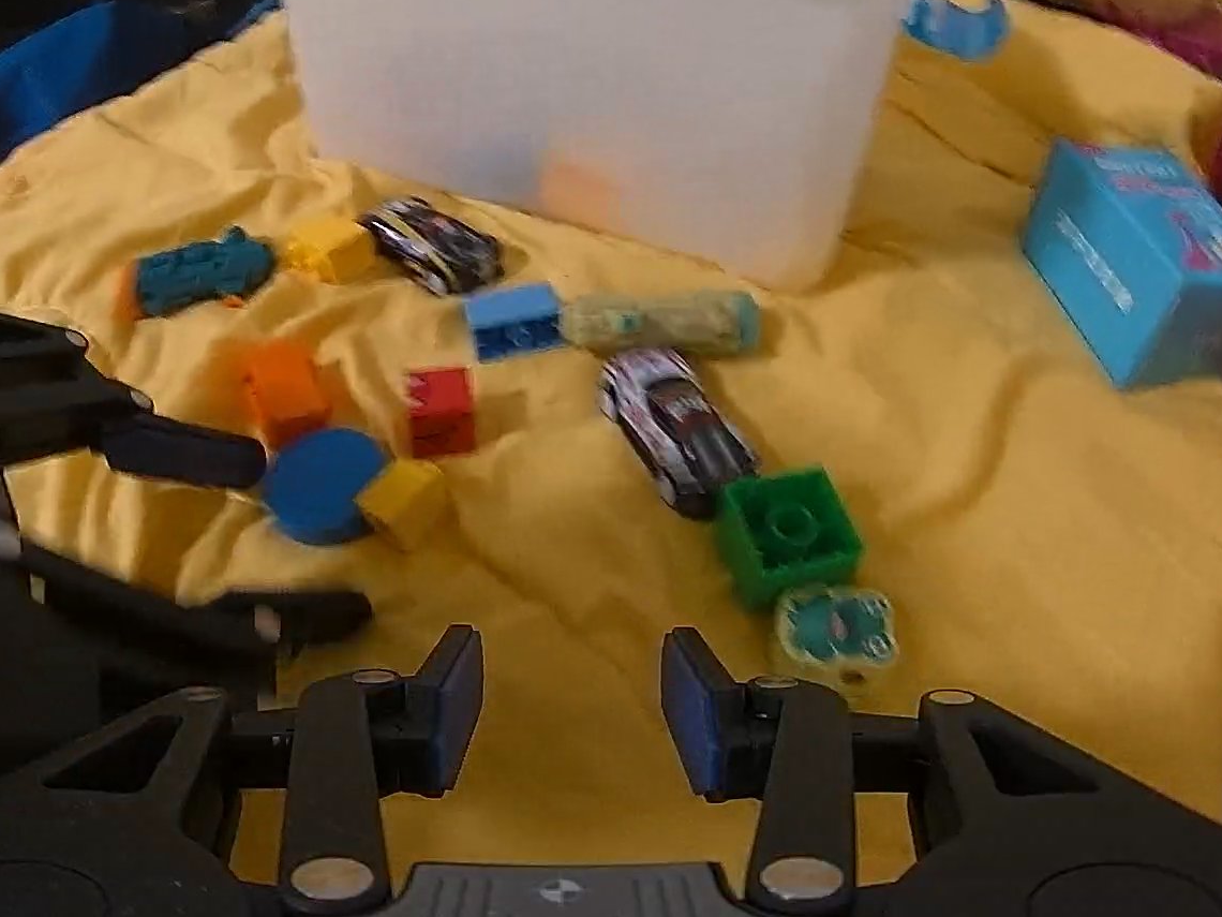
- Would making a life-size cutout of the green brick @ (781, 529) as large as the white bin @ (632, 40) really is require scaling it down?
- No.
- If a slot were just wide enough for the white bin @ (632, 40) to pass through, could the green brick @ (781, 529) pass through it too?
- Yes.
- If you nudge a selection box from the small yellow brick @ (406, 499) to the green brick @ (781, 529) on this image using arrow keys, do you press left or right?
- Right.
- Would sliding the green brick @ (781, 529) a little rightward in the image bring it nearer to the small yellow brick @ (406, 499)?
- No.
